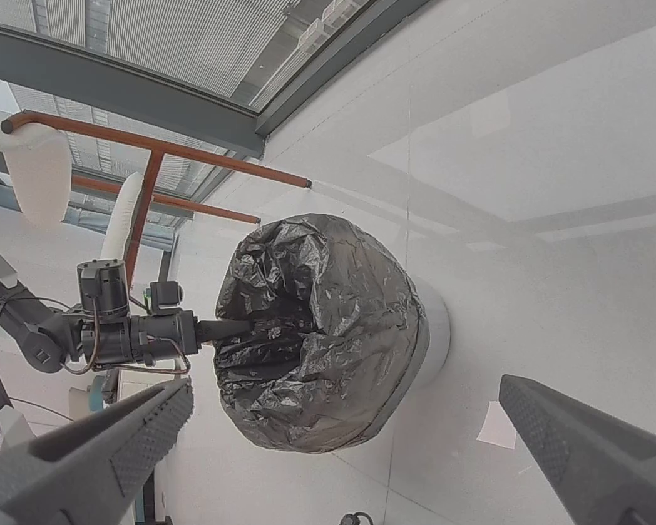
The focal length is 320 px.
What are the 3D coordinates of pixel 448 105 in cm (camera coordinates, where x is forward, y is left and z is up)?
(46.2, -19.3, 24.9)

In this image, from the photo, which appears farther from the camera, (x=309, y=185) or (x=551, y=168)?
(x=309, y=185)

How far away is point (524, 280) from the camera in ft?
1.124

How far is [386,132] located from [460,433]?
0.523 m

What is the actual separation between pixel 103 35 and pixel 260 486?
1425mm

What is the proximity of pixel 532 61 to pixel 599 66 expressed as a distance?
0.323ft

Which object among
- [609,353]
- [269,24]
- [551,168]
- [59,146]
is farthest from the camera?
[269,24]

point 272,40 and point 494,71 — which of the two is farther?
point 272,40

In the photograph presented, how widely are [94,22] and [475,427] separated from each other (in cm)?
137.2

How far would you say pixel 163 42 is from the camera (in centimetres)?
79.2

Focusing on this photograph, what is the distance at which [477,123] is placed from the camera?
410 mm

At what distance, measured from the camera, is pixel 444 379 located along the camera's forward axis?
0.419m

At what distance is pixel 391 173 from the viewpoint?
1.836ft

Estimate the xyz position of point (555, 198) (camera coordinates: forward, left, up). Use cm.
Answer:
(31.2, -25.7, 6.7)

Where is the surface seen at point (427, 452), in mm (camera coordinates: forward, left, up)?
(417, -136, -270)

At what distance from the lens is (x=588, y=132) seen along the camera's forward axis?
27.6 centimetres

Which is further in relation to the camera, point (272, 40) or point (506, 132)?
point (272, 40)

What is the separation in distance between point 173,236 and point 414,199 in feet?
9.303

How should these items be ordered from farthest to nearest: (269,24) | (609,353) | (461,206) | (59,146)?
(269,24) → (59,146) → (461,206) → (609,353)

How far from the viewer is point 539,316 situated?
322 mm

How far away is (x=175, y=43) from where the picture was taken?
0.797 m

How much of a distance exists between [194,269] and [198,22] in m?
1.435

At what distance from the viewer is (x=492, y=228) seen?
1.255 feet
